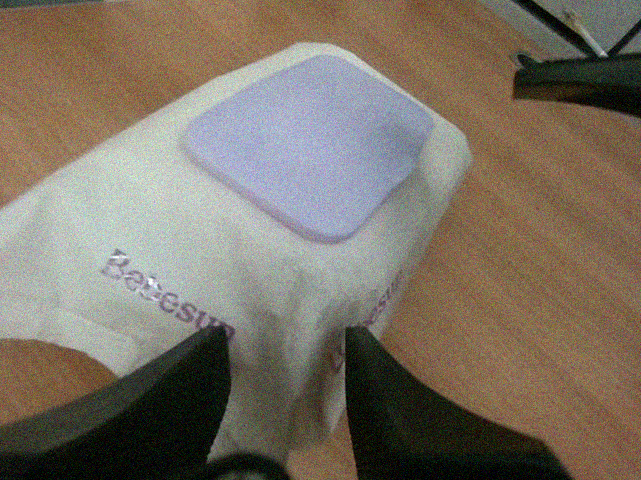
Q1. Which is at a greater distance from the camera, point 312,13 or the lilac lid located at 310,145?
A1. Point 312,13 is further.

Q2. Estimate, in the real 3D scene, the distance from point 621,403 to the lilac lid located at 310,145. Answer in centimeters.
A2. Around 24.7 centimeters, point to point.

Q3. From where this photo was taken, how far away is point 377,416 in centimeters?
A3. 6.7 centimeters, roughly.

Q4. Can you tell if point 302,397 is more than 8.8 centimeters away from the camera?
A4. yes

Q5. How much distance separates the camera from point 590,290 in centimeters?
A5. Approximately 28.7 centimeters.

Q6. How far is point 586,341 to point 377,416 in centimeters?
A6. Looks like 25.3 centimeters.

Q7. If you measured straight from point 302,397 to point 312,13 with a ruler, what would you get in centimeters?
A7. I'd say 37.5 centimeters.

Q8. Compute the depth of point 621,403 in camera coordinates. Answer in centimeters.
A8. 23.4 centimeters or so.

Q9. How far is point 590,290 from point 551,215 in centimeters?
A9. Roughly 7.2 centimeters in a straight line.

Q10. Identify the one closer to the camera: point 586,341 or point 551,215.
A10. Point 586,341 is the nearer one.

